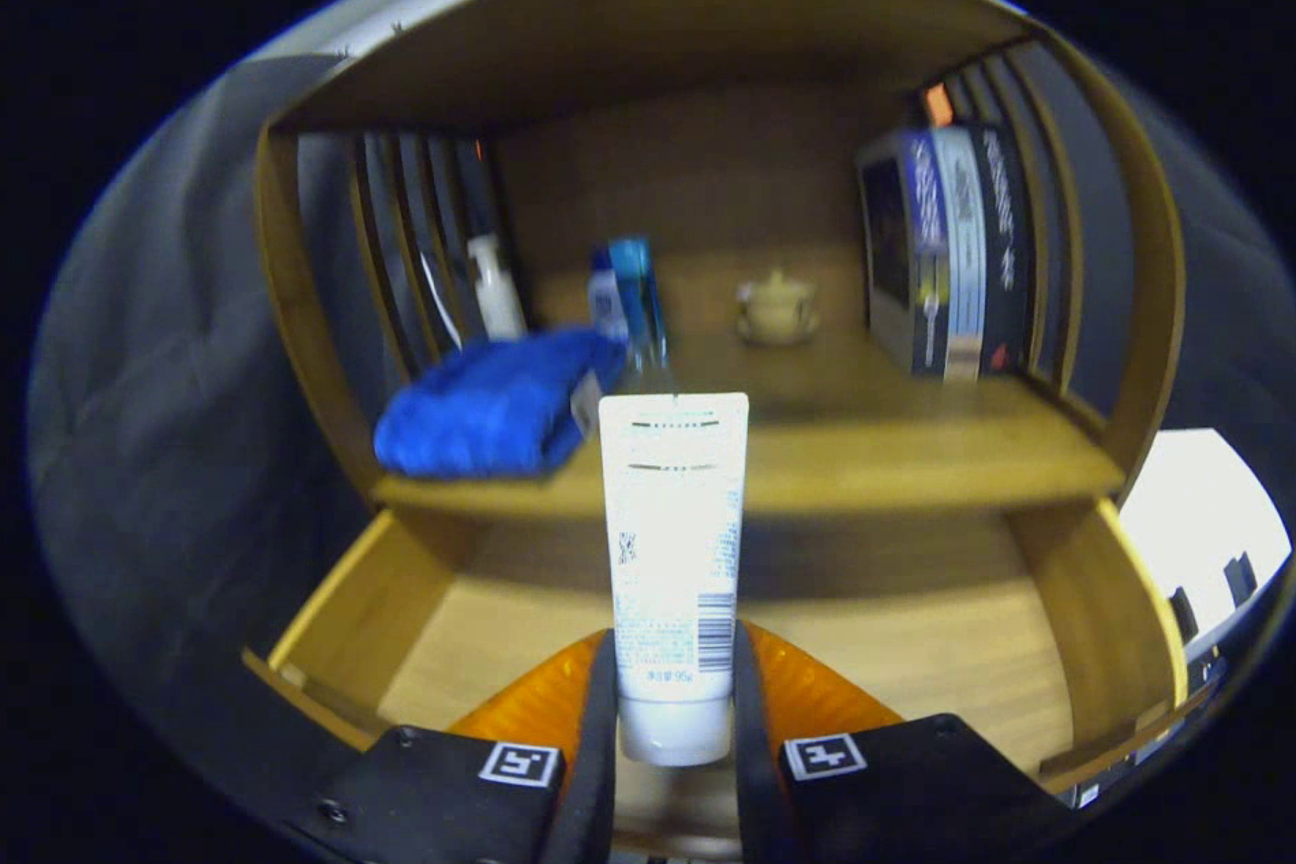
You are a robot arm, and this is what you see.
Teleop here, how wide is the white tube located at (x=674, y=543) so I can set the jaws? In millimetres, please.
Approximately 34 mm

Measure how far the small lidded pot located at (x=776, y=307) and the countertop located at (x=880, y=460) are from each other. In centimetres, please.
Approximately 25.7 cm

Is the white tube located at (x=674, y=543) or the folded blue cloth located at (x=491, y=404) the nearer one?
The white tube

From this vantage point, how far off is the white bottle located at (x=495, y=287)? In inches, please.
Approximately 16.7 in

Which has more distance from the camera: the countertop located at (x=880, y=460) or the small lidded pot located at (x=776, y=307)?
The small lidded pot

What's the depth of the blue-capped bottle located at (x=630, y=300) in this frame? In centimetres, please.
Approximately 44.8 cm

